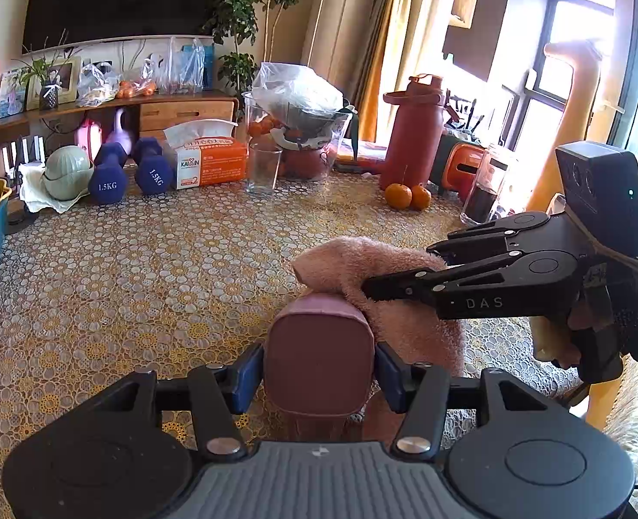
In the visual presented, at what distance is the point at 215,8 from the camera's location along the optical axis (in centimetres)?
130.5

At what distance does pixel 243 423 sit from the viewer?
209 millimetres

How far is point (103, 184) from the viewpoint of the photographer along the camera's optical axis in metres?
0.396

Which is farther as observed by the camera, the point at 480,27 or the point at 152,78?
the point at 480,27

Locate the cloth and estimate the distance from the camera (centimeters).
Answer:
(413, 329), 19.9 centimeters

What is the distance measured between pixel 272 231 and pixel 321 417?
333 millimetres

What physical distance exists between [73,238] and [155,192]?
0.163 metres

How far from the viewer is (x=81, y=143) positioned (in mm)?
1225

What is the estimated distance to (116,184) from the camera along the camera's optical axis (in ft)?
1.351

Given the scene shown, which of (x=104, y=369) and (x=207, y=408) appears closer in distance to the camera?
(x=207, y=408)

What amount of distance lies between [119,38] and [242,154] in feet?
5.154

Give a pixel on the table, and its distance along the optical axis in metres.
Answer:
(149, 278), 0.314 metres

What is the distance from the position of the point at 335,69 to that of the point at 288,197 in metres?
1.438

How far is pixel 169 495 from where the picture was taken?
40 mm

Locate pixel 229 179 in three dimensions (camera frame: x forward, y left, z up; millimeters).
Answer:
(546, 157, 142)

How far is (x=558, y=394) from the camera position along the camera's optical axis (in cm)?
28.6

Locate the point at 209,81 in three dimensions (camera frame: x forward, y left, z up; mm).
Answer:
(1624, 641, 1051)

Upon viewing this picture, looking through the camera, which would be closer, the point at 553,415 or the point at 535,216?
the point at 553,415

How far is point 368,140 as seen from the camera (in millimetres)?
1656
